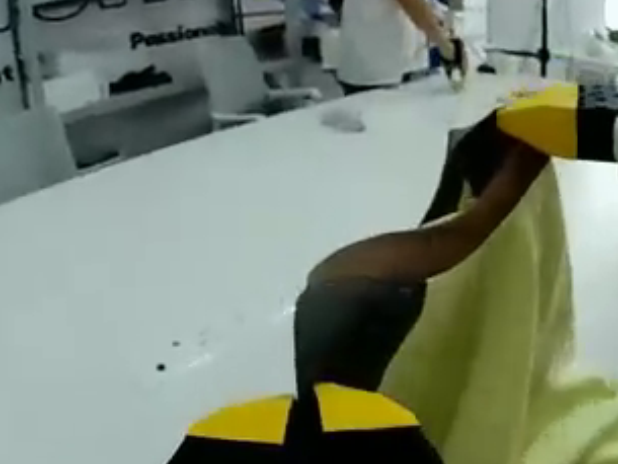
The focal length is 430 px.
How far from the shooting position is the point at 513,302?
6.90 inches

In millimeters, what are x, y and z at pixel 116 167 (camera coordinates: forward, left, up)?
(852, 413, 135)

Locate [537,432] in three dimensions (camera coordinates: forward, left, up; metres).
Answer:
(0.258, -0.168, -0.149)

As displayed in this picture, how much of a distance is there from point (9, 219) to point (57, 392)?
475 mm

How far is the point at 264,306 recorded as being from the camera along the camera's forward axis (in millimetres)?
458

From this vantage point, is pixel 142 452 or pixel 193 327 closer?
pixel 142 452

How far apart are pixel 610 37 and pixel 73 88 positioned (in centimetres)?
403.5

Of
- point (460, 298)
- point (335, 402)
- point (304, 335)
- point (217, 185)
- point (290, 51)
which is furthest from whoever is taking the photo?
point (290, 51)

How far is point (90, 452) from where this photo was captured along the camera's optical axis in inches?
11.24

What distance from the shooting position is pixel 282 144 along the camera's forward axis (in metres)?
0.91

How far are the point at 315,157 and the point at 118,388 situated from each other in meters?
0.61

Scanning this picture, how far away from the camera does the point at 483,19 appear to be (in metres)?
4.32

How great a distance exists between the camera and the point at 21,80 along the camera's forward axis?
188.5cm

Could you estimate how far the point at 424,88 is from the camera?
140.1cm

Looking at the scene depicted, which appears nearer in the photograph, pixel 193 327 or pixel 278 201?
pixel 193 327

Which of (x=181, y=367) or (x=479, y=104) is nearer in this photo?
(x=181, y=367)

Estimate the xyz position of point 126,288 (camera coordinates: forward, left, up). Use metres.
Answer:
(0.485, 0.219, -0.072)

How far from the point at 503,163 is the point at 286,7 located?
8.072 ft

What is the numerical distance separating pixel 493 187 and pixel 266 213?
489mm

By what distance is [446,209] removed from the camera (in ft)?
0.66

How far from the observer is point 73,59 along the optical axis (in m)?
1.76

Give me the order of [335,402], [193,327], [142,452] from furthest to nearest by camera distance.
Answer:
[193,327]
[142,452]
[335,402]

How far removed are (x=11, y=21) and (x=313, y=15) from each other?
2.23 metres
